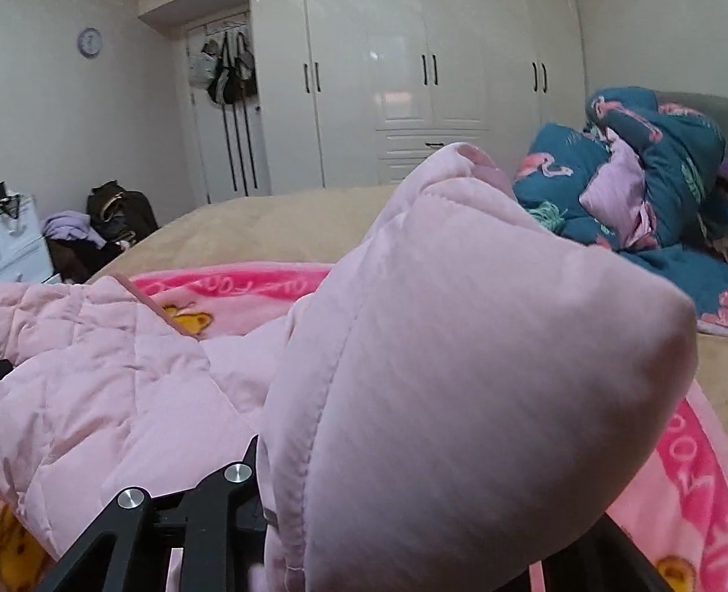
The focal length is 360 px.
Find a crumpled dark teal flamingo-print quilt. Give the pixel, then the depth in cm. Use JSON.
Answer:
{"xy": [634, 178], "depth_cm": 65.6}

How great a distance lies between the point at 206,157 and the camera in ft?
9.849

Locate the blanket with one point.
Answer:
[710,489]

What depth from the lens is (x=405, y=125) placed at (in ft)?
7.489

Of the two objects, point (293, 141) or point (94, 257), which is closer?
point (94, 257)

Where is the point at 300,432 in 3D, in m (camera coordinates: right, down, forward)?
(-0.012, 0.025, 0.061)

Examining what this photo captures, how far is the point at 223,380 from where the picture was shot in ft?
0.547

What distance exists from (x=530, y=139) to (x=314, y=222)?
1981mm

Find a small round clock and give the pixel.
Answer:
(90, 41)

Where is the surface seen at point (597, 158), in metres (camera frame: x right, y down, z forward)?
(0.595, -0.358, 0.729)

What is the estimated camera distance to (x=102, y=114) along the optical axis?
178.4 cm

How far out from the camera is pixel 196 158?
2997mm

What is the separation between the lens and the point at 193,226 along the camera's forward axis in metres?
1.204

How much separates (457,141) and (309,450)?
2594mm

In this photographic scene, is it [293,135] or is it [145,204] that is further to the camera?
[293,135]

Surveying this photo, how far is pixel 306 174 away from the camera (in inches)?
97.67

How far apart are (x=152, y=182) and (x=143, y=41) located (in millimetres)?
1312

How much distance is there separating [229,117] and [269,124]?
845mm

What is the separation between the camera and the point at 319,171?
2467mm

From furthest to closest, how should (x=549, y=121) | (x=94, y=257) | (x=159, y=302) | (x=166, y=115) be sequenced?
(x=166, y=115) > (x=549, y=121) > (x=94, y=257) > (x=159, y=302)
